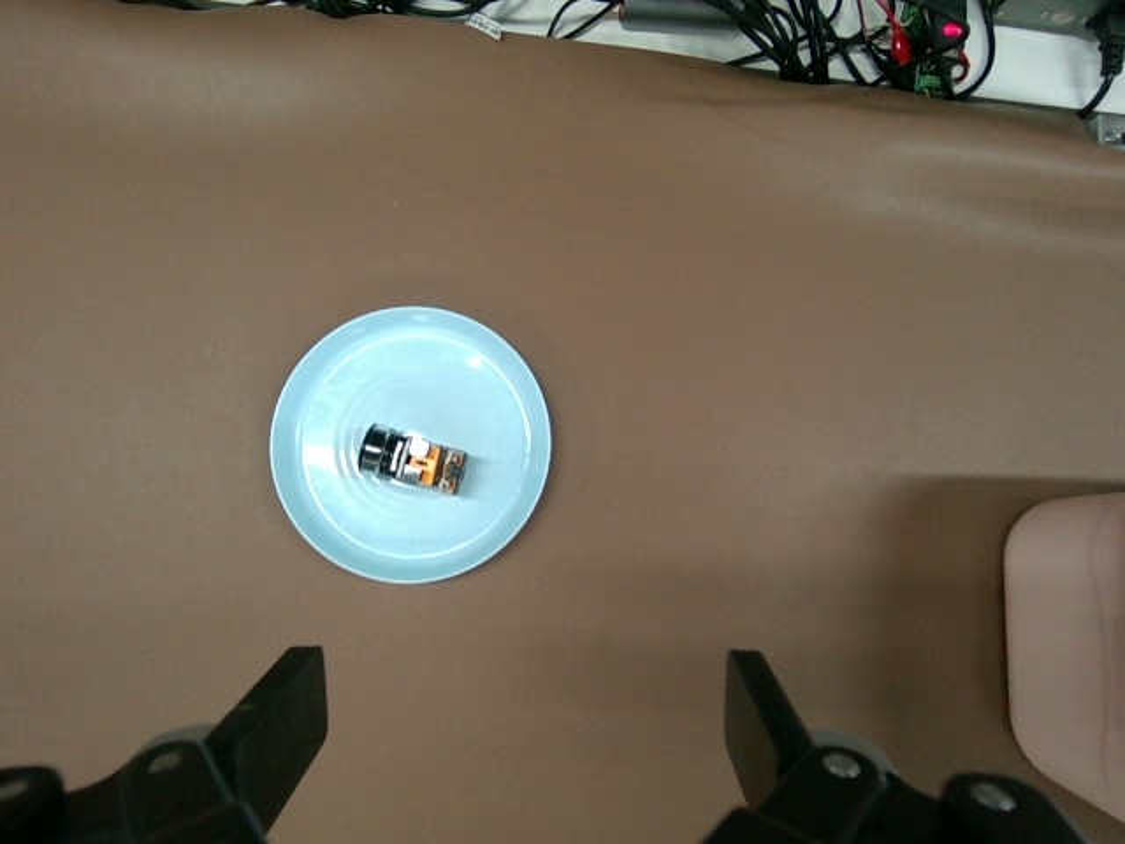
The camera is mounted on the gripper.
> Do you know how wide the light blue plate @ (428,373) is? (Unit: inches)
around 7 in
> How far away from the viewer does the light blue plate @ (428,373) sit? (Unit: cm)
around 48 cm
